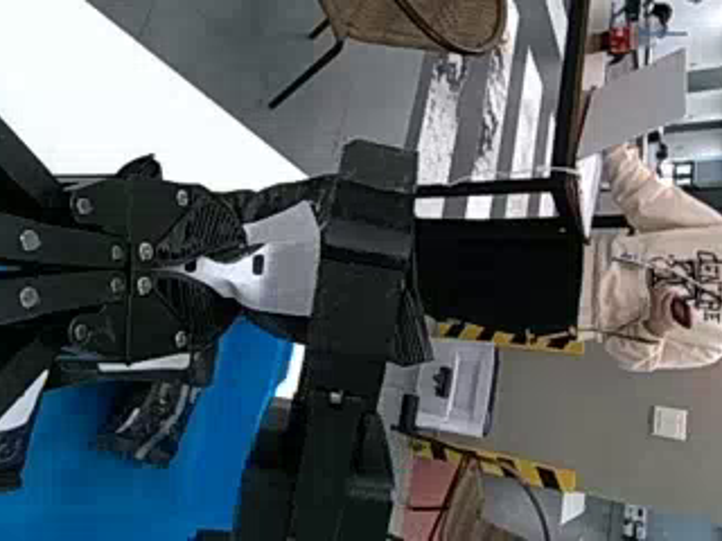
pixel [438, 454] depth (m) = 2.48
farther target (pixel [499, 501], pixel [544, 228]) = pixel [499, 501]
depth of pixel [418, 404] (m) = 2.54
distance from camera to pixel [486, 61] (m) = 3.33
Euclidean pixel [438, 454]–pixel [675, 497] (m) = 1.06
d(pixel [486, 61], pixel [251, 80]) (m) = 2.30
